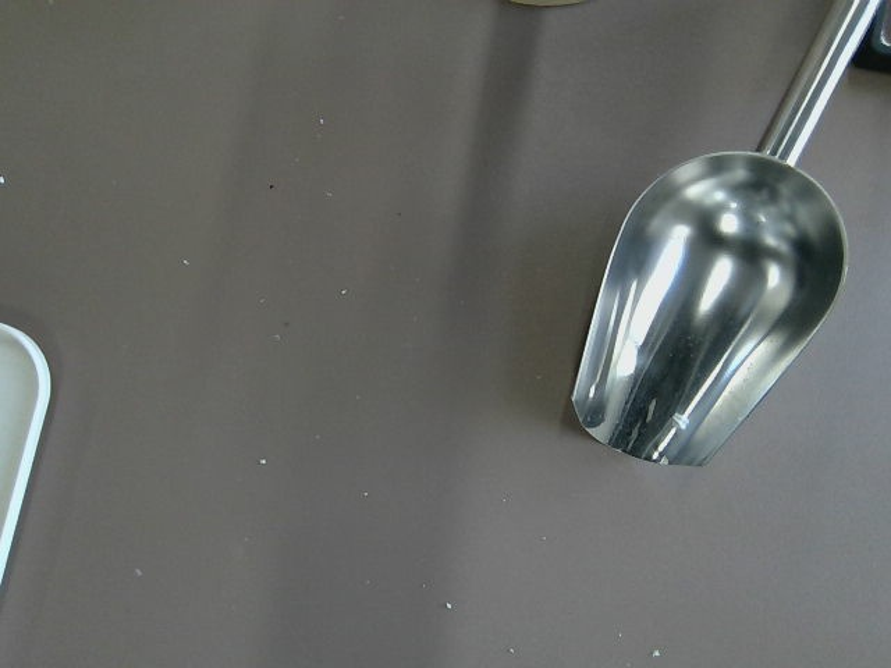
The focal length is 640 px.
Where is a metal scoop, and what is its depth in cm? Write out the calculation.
Location: (710, 308)
Endpoints: (672, 168), (834, 300)
Size in pixels = sqrt((834 - 672)^2 + (300 - 168)^2) = 209 px
Real size: about 9.1 cm
Distance from the camera = focal length * real size / size in pixels = 640 * 9.1 / 209 = 27.9 cm
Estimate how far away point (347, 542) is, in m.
0.32
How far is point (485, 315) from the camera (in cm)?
32.8
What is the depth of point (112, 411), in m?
0.34
